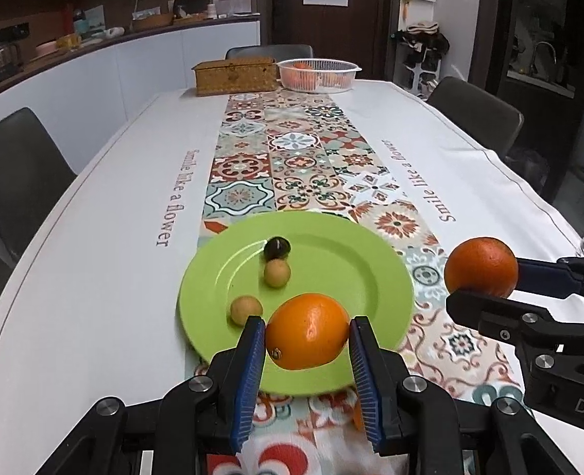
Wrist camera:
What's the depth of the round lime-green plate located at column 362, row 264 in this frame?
32.3 cm

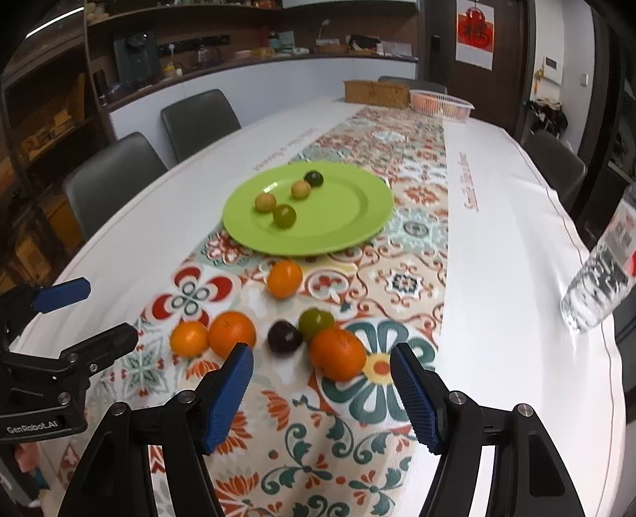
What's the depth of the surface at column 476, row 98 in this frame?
158.7 cm

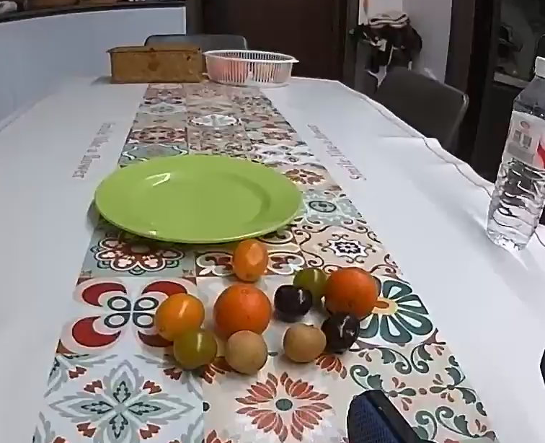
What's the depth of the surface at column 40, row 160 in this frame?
58.5 cm

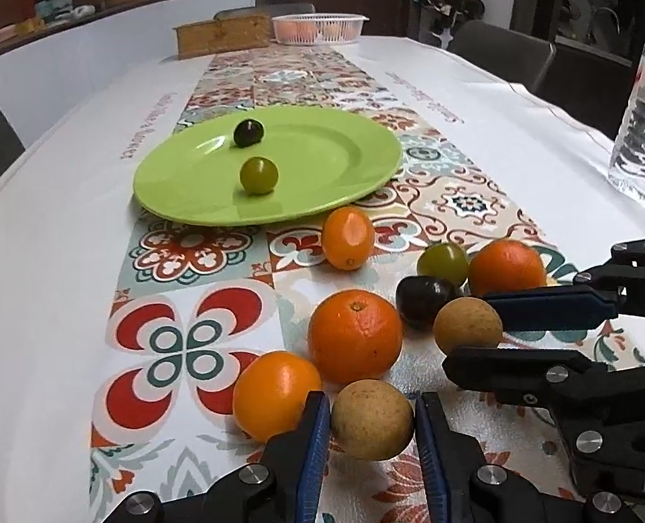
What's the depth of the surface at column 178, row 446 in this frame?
14.0 cm

